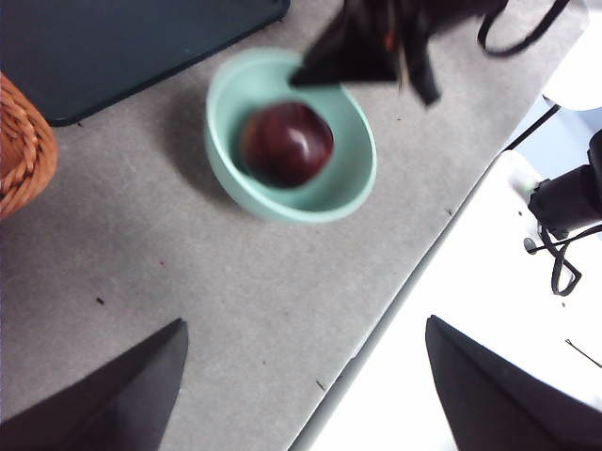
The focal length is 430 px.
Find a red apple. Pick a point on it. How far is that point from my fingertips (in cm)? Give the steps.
Where the fingertips would meet: pixel (311, 328), depth ≈ 12.3 cm
Red apple: pixel (287, 143), depth ≈ 28.8 cm
Ahead = object depth - fingertip depth = 28.8 - 12.3 = 16.5 cm
Right of the fingertips ≈ -1.5 cm
Down from the fingertips ≈ -8.6 cm
Total distance = √(ahead² + right² + down²) = √(16.5² + (-1.5)² + (-8.6)²) = 18.7 cm
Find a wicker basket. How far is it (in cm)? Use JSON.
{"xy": [28, 145], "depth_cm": 21.5}
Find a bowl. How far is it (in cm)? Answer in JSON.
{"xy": [251, 80], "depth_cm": 31.3}
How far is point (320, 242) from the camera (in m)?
0.348
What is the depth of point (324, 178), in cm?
34.5
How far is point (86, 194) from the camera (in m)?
0.279
